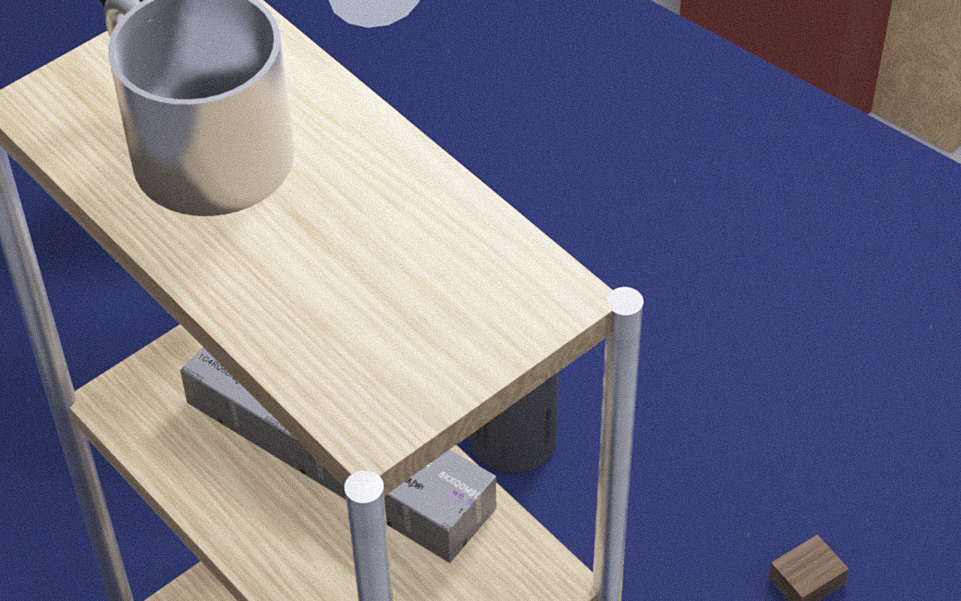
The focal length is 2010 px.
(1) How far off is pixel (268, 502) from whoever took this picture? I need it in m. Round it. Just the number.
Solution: 1.2
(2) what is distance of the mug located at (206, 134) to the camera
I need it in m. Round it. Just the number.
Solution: 0.9
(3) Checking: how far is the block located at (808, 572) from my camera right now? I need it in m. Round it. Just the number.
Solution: 1.4
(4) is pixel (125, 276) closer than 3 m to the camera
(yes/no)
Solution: yes
